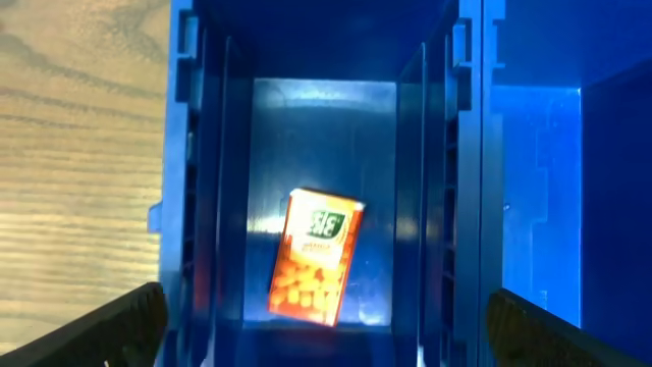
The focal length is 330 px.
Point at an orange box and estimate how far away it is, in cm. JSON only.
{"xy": [324, 215], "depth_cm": 16.1}
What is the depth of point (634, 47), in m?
0.136
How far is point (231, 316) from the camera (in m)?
0.155
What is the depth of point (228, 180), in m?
0.145
